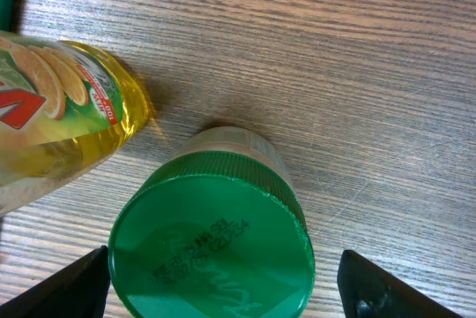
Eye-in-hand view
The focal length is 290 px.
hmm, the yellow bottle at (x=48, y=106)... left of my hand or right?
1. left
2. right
1.
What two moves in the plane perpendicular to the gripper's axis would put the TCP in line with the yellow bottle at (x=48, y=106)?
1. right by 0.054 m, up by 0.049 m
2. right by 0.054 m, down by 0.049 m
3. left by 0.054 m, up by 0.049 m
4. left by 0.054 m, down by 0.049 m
3.
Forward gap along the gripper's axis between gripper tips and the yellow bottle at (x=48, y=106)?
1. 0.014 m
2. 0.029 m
1.
